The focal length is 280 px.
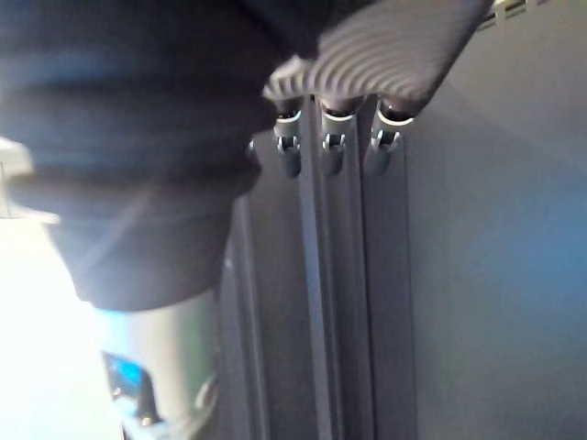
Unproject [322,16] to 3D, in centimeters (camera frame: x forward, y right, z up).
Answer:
(5.1, 0.7, 3.9)

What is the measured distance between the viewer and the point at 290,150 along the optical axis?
15.9 cm

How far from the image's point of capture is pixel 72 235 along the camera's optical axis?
5.1 centimetres

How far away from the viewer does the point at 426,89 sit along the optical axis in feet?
0.27

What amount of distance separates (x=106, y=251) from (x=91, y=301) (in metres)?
0.01

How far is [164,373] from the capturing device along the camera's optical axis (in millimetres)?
65

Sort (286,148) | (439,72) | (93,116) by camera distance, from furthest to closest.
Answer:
(286,148) > (439,72) > (93,116)

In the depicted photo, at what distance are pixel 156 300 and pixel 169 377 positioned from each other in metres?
0.02

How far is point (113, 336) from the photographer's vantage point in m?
0.06

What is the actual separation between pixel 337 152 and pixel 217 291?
0.400 ft

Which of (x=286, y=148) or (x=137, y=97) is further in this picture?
(x=286, y=148)

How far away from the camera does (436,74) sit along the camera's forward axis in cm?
7.5

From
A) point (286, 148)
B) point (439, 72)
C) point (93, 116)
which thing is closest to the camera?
point (93, 116)

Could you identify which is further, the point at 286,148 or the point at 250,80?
the point at 286,148

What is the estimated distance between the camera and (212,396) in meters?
0.07

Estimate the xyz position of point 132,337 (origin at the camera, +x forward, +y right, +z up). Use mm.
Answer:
(61, -34, -23)

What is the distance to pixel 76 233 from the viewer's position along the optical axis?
0.168ft

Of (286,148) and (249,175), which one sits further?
(286,148)

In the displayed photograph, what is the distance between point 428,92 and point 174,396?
0.360ft

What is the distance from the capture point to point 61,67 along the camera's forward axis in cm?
3.9

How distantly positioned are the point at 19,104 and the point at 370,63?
71mm

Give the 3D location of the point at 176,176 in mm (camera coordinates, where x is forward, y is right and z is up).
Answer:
(50, -20, 10)
